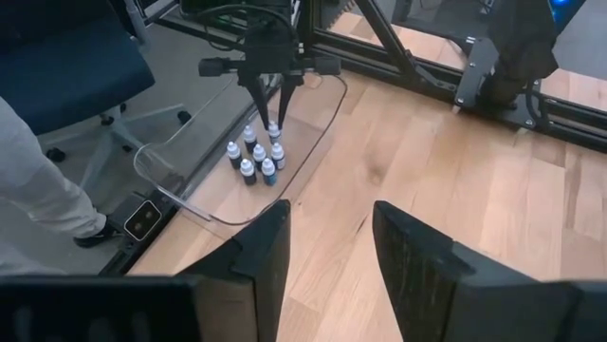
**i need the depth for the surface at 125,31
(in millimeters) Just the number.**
1187

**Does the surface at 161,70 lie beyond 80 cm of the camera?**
Yes.

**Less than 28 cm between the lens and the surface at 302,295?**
No.

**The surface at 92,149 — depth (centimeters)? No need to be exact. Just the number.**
146

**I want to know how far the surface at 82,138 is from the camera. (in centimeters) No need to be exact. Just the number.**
150

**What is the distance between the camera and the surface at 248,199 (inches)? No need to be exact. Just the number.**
17

